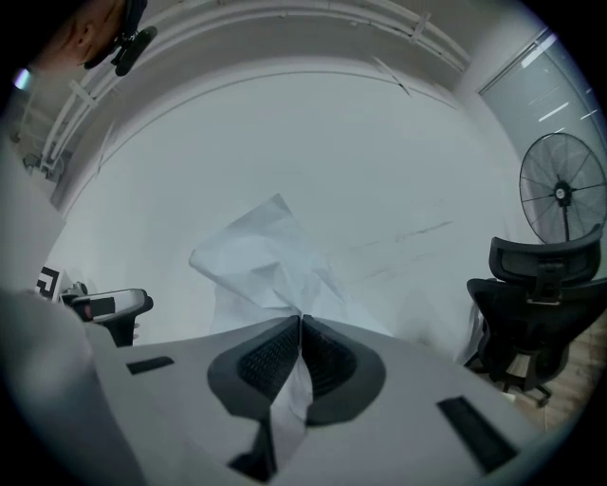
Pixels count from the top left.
| viewer distance to the surface at (362, 304) | 45.8 cm |
| the surface at (238, 211) or the surface at (373, 119) farther away | The surface at (373, 119) |
| the surface at (335, 167) z-depth | 49.7 cm |
